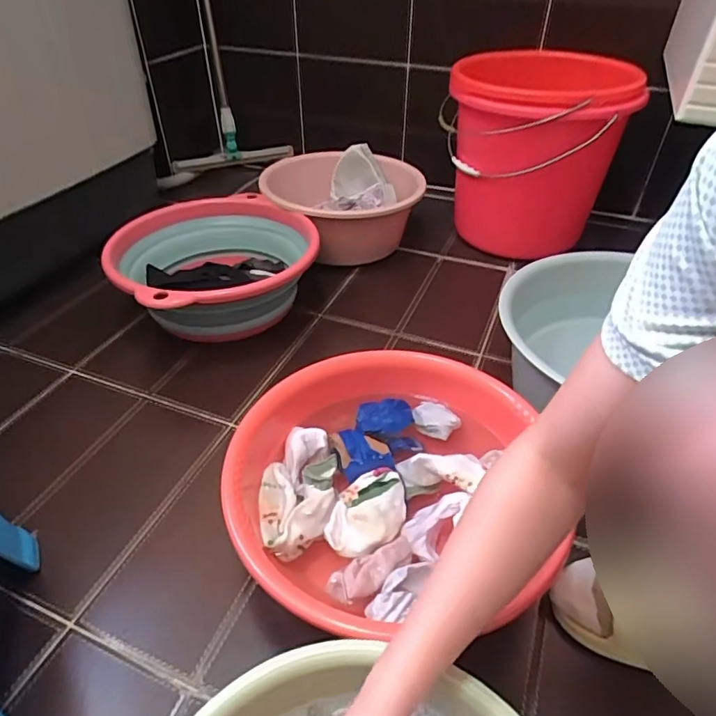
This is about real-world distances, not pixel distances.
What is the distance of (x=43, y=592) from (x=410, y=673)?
44.6 centimetres

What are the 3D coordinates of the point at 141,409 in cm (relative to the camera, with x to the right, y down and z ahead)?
(-32.8, 7.7, 77.3)

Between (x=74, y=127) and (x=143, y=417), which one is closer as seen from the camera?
(x=143, y=417)

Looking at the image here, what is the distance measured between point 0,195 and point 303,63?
749 mm

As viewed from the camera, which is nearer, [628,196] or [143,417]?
[143,417]

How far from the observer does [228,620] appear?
1.765ft

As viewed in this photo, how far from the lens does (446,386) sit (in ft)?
2.18

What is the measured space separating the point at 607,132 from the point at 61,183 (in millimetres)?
1049

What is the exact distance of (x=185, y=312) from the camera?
31.28 inches

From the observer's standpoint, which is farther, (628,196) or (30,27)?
(628,196)

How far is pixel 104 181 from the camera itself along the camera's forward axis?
3.318 ft

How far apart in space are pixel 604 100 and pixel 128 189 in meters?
0.96

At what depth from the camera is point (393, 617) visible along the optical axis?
1.553ft

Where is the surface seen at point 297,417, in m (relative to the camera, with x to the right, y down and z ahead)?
(-0.077, 0.076, 0.655)

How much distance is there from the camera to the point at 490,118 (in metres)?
0.92

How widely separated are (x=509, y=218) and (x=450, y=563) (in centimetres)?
79.6

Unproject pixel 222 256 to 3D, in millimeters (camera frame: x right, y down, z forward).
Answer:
(-271, -203, 1026)

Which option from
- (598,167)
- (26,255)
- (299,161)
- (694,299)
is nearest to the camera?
(694,299)

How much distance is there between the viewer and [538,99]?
33.94 inches

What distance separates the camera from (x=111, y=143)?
0.99 m

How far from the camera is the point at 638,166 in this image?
3.816ft

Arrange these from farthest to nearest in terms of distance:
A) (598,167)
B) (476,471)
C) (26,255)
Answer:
(598,167), (26,255), (476,471)

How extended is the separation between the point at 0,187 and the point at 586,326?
1121 millimetres
